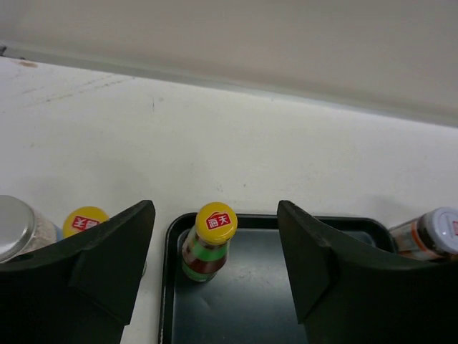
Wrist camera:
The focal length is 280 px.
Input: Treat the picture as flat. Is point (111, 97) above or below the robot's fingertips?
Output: above
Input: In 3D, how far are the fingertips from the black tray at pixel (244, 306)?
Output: approx. 10.8 in
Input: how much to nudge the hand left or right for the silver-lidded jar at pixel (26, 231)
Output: left 6.5 in
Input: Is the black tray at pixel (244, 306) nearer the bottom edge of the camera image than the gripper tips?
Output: yes
